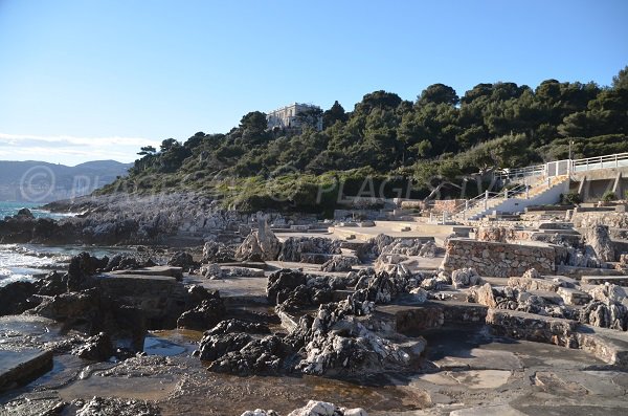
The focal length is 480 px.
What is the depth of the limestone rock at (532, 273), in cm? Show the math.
Edges: (521, 275), (540, 275)
Physical size ≈ 36.5 cm
Size in pixels = 540 - 521 = 19 px
Distance from the camera = focal length × physical size / size in pixels = 480 × 36.5 / 19 = 922.1 cm
